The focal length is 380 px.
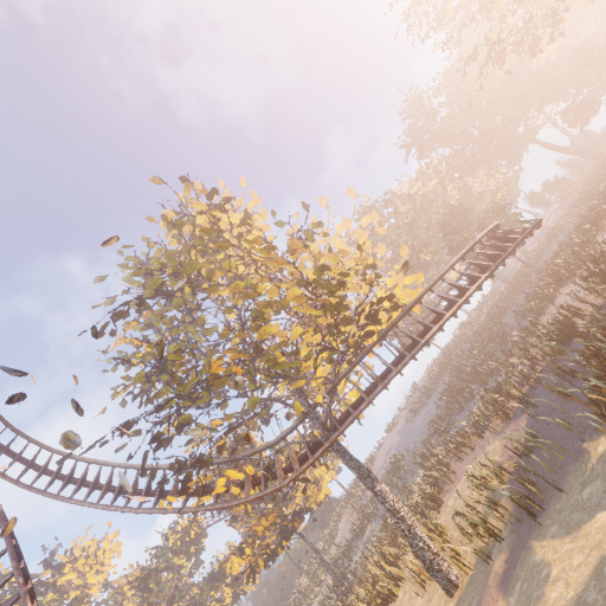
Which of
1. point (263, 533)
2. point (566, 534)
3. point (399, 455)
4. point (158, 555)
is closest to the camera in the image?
point (566, 534)

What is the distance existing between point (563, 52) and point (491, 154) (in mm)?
30105

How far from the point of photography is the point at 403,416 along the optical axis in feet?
212

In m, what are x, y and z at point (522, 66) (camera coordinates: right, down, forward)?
(32.39, -35.10, 55.98)

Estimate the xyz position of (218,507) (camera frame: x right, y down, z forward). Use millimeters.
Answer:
(-3972, 9417, 17884)

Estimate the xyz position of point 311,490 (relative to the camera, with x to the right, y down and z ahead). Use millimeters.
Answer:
(635, 15266, 31869)

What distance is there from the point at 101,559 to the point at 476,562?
226 ft

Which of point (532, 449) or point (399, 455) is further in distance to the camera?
point (399, 455)

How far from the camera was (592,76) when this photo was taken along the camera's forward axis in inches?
2154

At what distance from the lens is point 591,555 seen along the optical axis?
8154 mm

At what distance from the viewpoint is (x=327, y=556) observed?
49468 millimetres

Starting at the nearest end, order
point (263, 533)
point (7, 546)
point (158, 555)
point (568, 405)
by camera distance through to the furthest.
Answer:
1. point (7, 546)
2. point (568, 405)
3. point (263, 533)
4. point (158, 555)

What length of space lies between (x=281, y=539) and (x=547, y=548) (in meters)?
26.5

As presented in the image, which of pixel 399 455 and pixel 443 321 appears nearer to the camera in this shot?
pixel 443 321

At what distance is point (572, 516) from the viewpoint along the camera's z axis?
1024 centimetres

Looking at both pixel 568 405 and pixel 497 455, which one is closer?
pixel 568 405

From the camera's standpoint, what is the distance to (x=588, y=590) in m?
7.33

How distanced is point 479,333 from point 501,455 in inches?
1385

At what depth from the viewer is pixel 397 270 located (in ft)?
184

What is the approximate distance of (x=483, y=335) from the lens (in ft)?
138

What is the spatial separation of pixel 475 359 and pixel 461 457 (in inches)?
680

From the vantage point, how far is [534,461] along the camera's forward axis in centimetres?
1408

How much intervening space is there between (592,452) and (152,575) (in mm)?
53012
